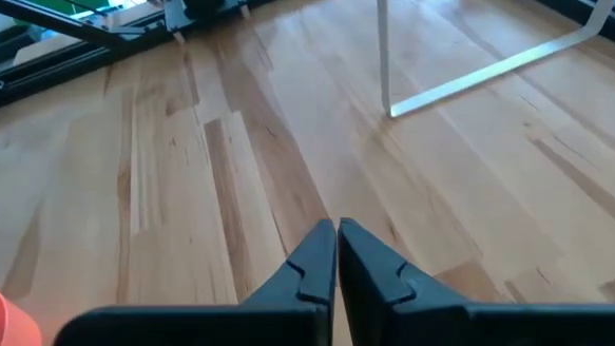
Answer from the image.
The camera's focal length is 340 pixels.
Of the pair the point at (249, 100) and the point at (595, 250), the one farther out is the point at (249, 100).
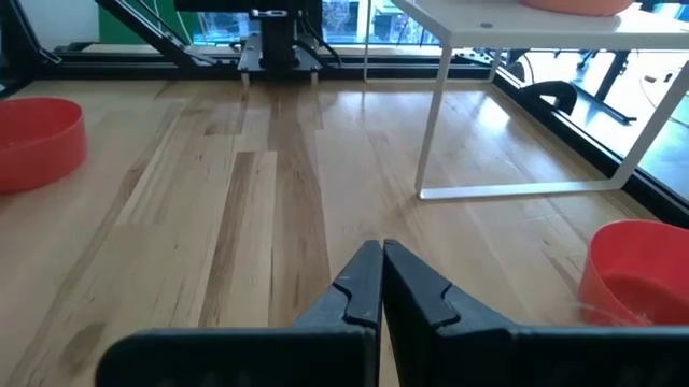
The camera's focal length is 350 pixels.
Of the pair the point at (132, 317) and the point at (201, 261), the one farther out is the point at (201, 261).
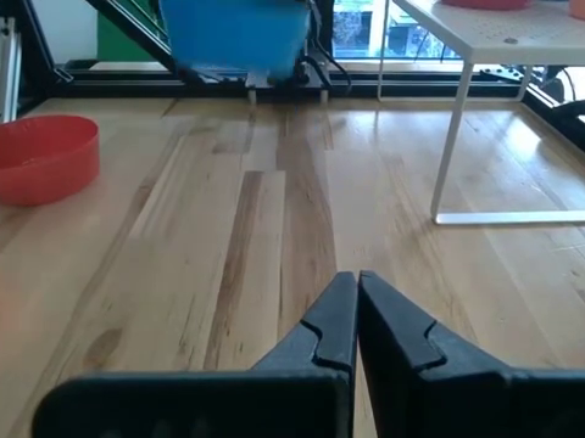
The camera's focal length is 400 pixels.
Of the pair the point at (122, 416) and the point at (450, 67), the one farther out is the point at (450, 67).
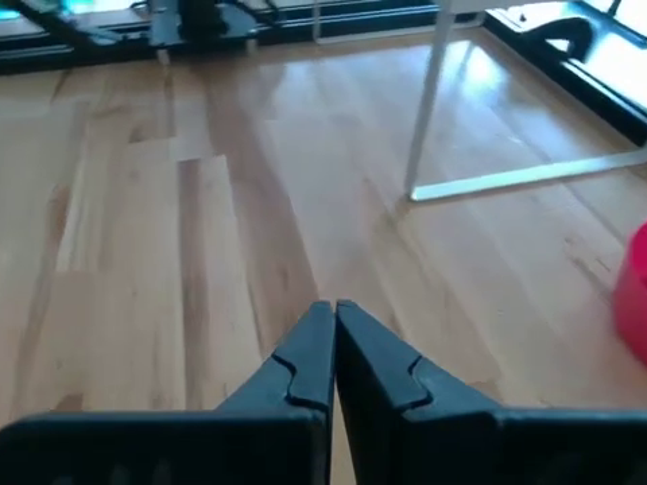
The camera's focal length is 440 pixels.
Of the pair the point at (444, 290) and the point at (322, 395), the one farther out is the point at (444, 290).
